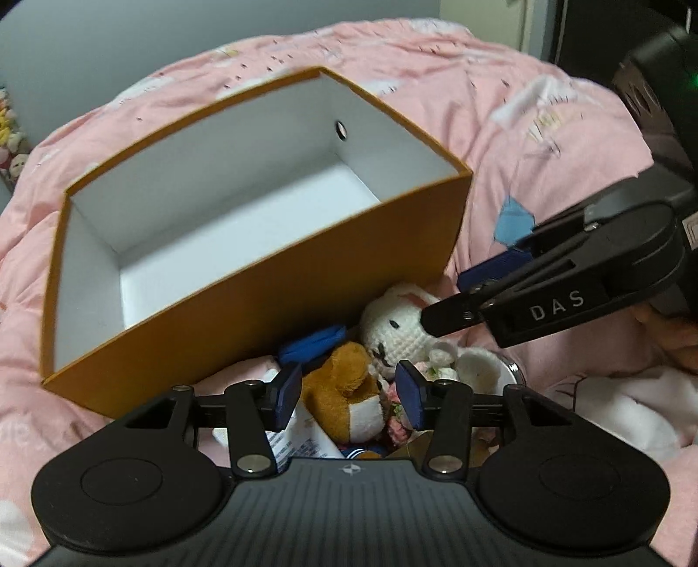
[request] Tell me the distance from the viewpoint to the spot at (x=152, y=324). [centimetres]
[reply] 13.4
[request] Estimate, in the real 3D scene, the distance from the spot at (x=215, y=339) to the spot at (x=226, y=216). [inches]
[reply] 7.1
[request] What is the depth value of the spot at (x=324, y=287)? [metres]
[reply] 0.184
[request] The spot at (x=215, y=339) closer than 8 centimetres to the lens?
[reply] nope
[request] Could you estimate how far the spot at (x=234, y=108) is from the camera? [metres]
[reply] 0.263
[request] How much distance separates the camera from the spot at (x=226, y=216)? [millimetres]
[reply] 308
